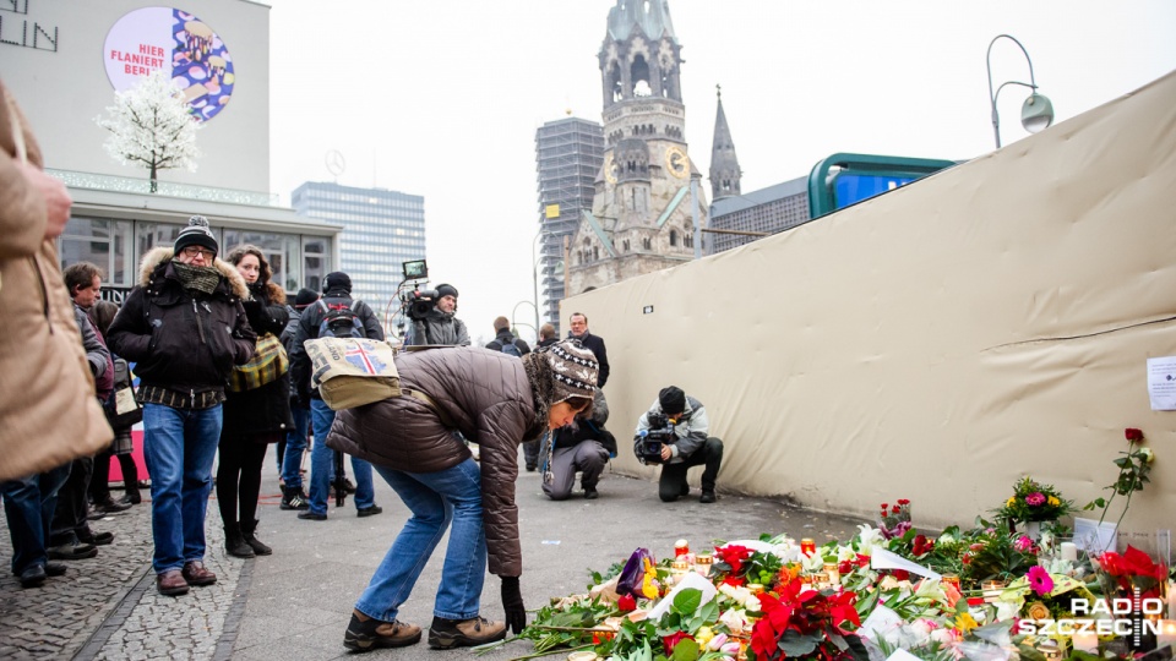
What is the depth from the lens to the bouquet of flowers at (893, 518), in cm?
503.9
